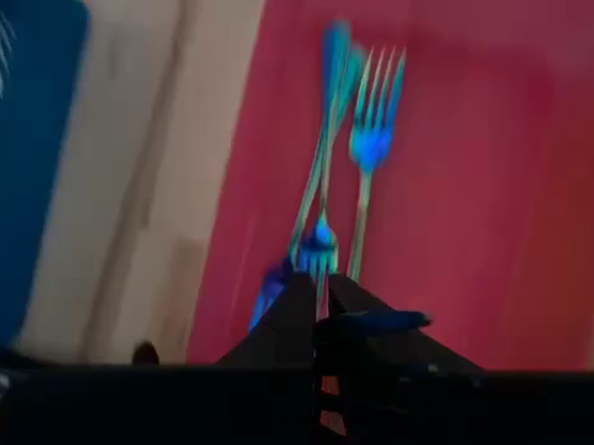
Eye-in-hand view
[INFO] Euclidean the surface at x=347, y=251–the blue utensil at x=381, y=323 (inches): 7
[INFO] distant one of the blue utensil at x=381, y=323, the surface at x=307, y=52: surface at x=307, y=52
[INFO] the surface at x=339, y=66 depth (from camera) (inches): 10
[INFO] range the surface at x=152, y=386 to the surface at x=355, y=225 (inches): 9
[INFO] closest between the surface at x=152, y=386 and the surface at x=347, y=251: surface at x=152, y=386
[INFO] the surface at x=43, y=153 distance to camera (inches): 10
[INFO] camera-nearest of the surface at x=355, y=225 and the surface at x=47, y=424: surface at x=47, y=424
